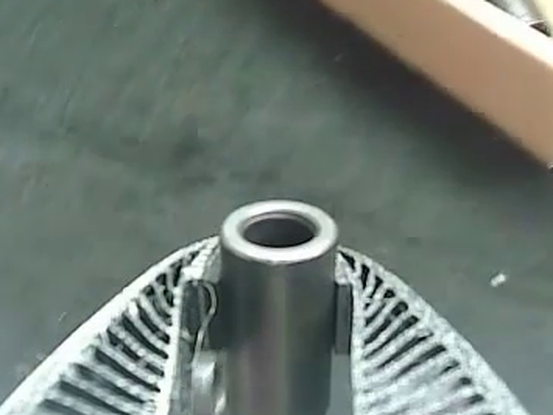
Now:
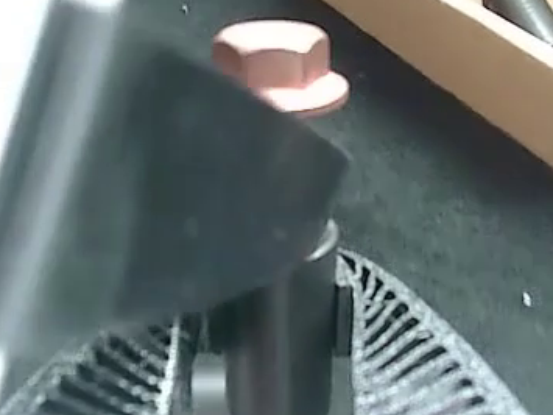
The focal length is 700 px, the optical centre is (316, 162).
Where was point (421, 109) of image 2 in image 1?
[397, 91]
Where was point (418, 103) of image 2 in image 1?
[394, 85]
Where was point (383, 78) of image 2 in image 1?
[360, 61]
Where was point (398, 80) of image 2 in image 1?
[374, 62]
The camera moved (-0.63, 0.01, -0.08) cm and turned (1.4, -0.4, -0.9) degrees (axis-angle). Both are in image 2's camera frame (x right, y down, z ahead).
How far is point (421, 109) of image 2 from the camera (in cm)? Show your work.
Same point in image 1: (397, 91)
Lens distortion: small
Corrected for the turn = (397, 91) rotated by (-1.4, 0.4, 0.9) degrees = (403, 110)
Parallax in x = 403 - 421 = -18 px
Pixels from centre = 403 - 316 = 87 px
Depth = (focal length * move right - pixels from centre * move ahead) / parallax = (700 * (-0.63) - 87 * (-0.08)) / (-18) = (-441 - (-6.96)) / (-18) = -434.04 / (-18) = 24.1 cm
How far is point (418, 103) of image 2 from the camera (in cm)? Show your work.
Same point in image 1: (394, 85)
Lens distortion: small
Corrected for the turn = (394, 85) rotated by (-1.4, 0.4, 0.9) degrees = (400, 103)
Parallax in x = 400 - 418 = -18 px
Pixels from centre = 400 - 316 = 84 px
Depth = (focal length * move right - pixels from centre * move ahead) / parallax = (700 * (-0.63) - 84 * (-0.08)) / (-18) = (-441 - (-6.72)) / (-18) = -434.28 / (-18) = 24.1 cm
